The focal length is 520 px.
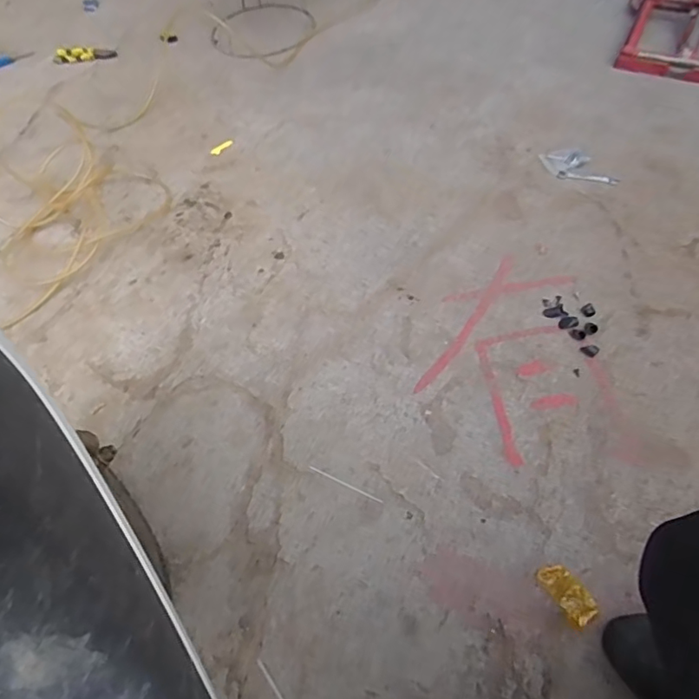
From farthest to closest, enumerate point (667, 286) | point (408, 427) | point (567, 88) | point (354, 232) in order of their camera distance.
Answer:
point (567, 88), point (354, 232), point (667, 286), point (408, 427)

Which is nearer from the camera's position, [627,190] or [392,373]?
[392,373]

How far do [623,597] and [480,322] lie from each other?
1.490 ft

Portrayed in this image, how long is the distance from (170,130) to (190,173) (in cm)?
16.5

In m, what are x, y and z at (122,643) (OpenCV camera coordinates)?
(-0.126, 0.164, 0.291)

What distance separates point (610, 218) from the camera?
1.036 meters

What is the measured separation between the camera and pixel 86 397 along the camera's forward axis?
0.898 m

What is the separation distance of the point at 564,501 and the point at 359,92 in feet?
3.495

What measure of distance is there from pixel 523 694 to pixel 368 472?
0.329m

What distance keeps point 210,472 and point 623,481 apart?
0.608 meters

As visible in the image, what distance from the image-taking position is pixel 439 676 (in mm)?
630

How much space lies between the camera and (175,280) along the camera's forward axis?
1.026 meters

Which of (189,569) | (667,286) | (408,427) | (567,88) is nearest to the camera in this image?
(189,569)

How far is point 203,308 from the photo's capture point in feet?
3.210

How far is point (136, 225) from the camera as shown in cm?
112.6

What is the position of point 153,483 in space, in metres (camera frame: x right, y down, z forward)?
(-0.300, 0.205, 0.801)

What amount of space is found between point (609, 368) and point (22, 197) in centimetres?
126.8

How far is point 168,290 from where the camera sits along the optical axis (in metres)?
1.011

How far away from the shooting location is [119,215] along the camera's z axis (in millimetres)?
1141

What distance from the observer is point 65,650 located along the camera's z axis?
0.262m

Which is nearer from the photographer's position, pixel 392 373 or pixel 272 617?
pixel 272 617

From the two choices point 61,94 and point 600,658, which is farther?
point 61,94

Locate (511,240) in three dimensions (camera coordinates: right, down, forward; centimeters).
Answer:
(32.0, -21.5, 103.3)
